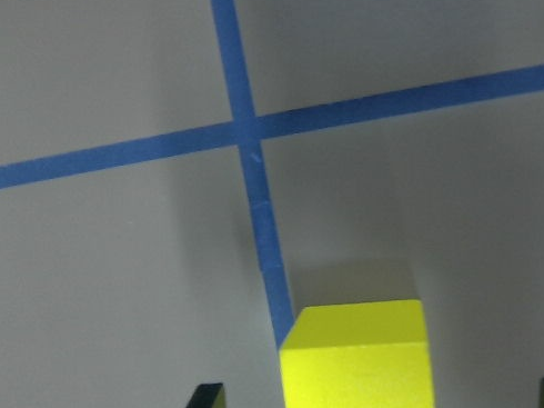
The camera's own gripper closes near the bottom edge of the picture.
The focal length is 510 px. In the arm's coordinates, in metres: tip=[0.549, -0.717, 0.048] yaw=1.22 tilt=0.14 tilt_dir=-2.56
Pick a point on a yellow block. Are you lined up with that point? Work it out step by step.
Yellow block: at (359, 395)
Going straight down, the gripper lands at: (379, 388)
Offset right in the image ≈ -0.007 m
Offset up in the image ≈ -0.002 m
Image right, in the arm's axes = (cos(yaw), sin(yaw)) = (cos(1.22), sin(1.22)) = (0.344, 0.939)
Image up, in the arm's axes = (-sin(yaw), cos(yaw)) = (-0.939, 0.344)
Move = offset right × image right + offset up × image up = -0.007 × (0.344, 0.939) + (-0.002) × (-0.939, 0.344) = (-0.001, -0.007) m
Target = tip + move = (0.549, -0.717) + (-0.001, -0.007) = (0.548, -0.724) m
Length of the move = √((-0.001)² + (-0.007)²) = 0.007 m
Lined up (within 0.02 m)? 0.007 < 0.02, so yes
